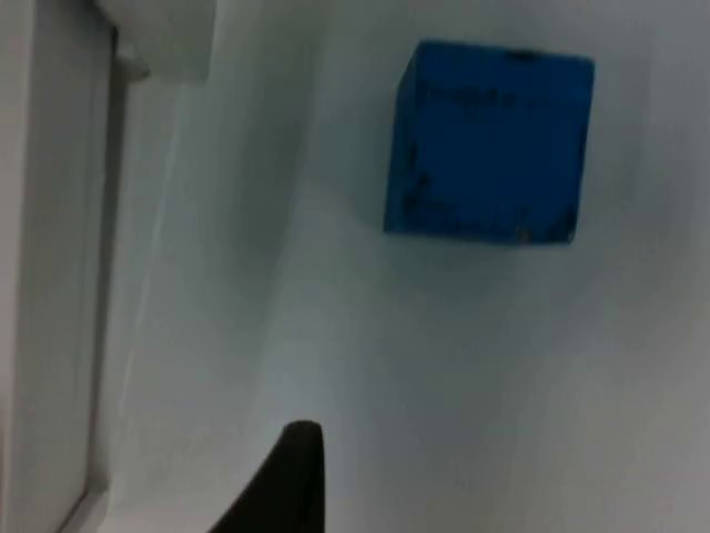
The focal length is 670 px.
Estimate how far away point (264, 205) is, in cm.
23.7
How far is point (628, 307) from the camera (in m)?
0.242
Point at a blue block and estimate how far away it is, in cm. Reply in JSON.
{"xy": [489, 147], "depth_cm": 18.7}
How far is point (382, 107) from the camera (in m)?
0.237
